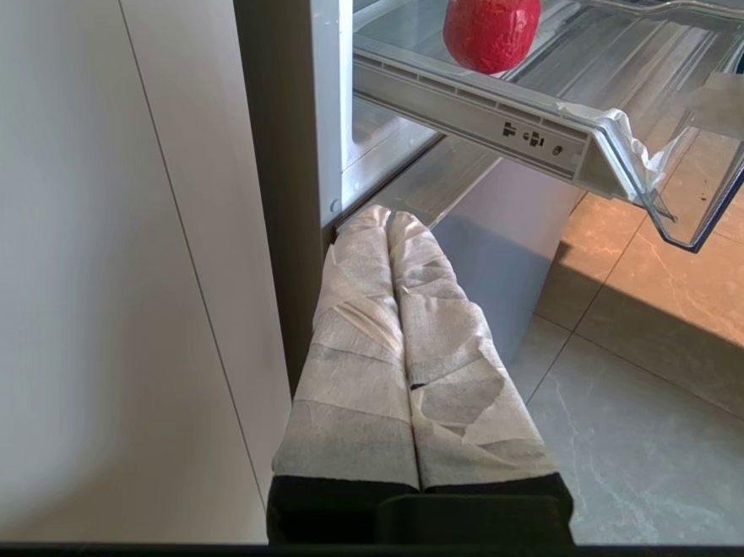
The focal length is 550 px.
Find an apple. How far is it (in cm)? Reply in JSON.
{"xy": [492, 24], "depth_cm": 42.8}
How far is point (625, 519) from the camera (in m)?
1.014
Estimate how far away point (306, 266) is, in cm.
44.2
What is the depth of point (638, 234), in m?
1.514
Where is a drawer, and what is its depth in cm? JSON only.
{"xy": [718, 101], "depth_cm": 26.9}
